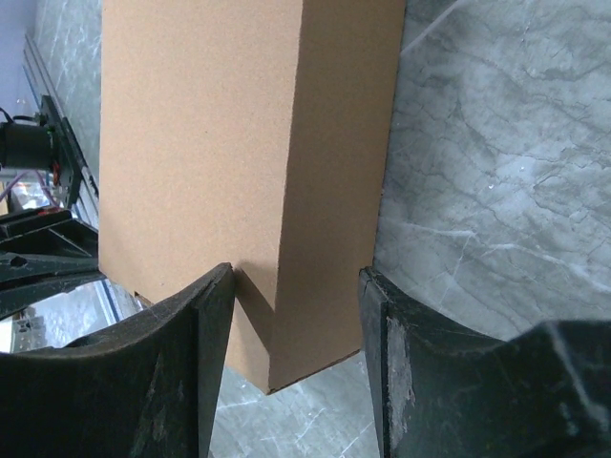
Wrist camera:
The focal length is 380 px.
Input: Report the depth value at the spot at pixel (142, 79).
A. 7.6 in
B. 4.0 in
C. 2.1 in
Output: A. 7.6 in
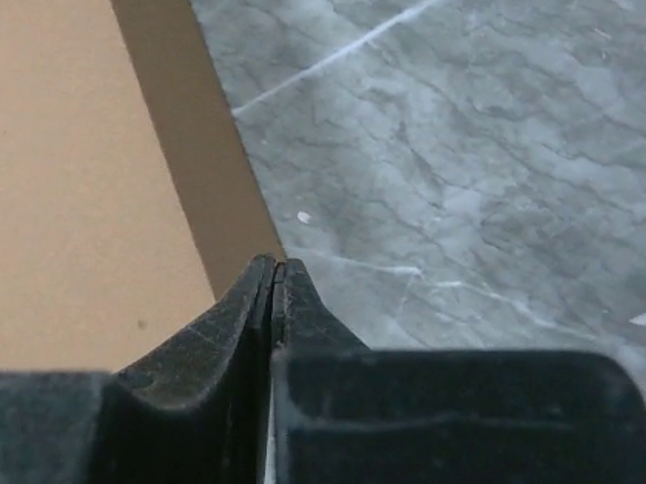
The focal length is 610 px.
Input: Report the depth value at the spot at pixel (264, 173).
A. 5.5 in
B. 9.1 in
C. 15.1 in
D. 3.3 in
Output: B. 9.1 in
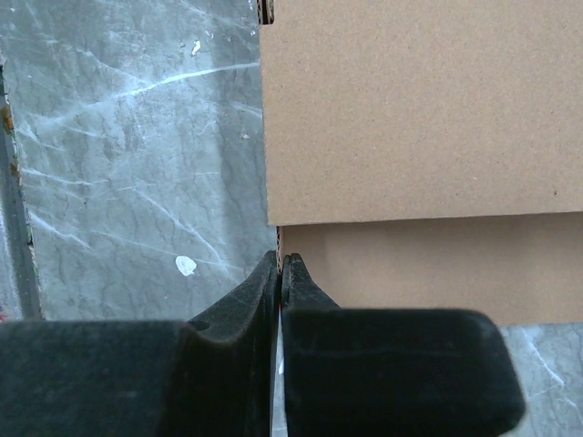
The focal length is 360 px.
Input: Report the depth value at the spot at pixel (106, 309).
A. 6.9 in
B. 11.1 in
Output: A. 6.9 in
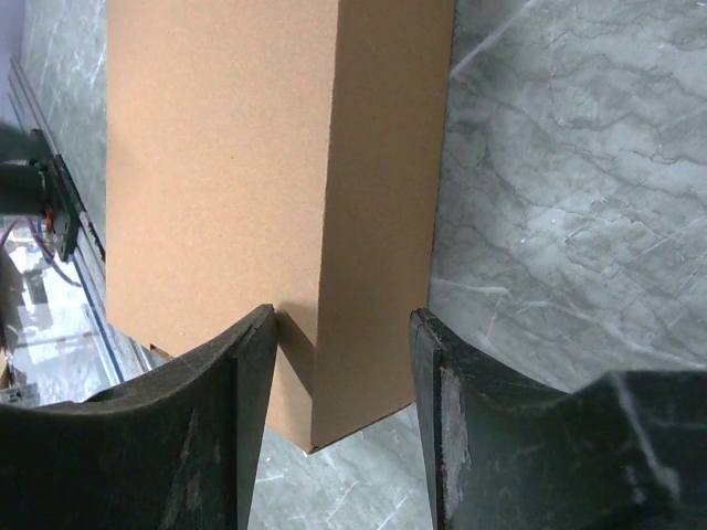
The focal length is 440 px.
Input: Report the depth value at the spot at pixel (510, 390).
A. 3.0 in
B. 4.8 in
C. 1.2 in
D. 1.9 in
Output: A. 3.0 in
